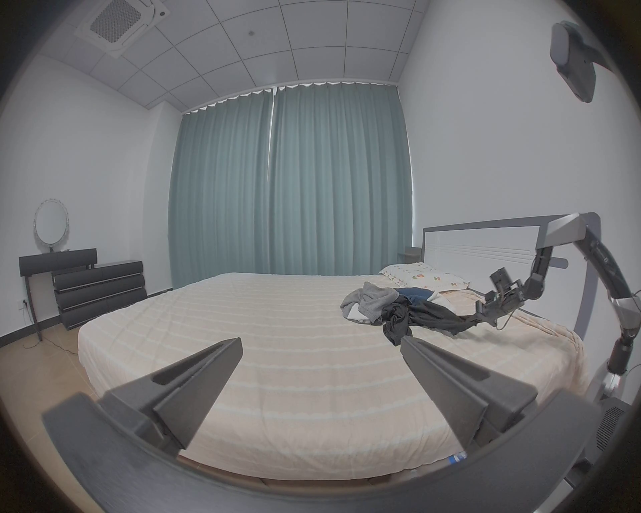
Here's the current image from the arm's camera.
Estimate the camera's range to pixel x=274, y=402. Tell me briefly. Roughly 0.29 metres from the viewpoint.
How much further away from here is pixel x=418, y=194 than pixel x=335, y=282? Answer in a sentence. The gap is 0.27 metres.
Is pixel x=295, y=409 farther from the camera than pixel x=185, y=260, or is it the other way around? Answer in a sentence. My answer is pixel x=185, y=260.
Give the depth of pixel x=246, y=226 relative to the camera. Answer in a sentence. The depth is 1.98 metres.
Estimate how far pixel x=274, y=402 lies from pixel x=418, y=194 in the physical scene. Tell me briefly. Roughly 2.05 metres in a straight line.
